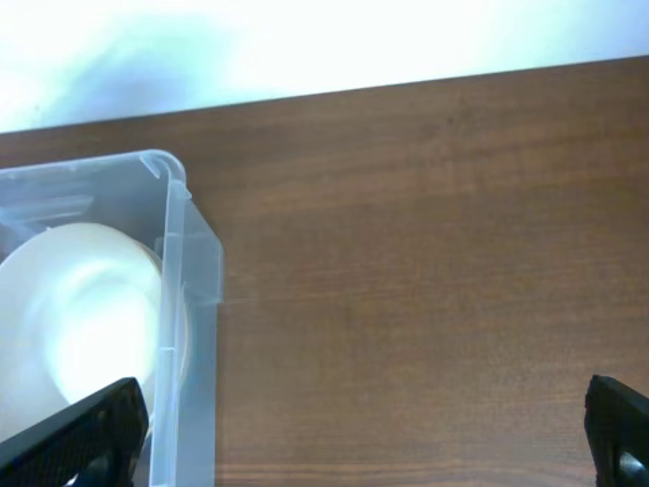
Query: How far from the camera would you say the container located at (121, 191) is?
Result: 364 millimeters
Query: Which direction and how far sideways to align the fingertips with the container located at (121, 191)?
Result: Left: 198 millimeters
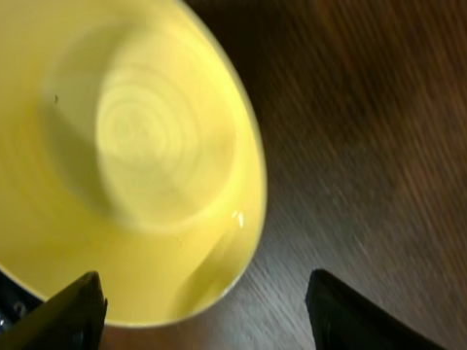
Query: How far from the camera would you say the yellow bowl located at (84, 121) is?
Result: 140 millimeters
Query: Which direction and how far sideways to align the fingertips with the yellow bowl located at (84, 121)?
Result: Left: 55 millimeters
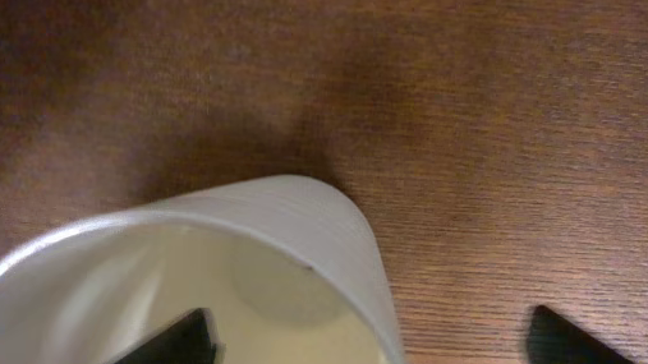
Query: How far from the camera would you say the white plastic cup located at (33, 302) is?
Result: 72 millimeters
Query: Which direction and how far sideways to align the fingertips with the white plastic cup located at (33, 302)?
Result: Left: 58 millimeters
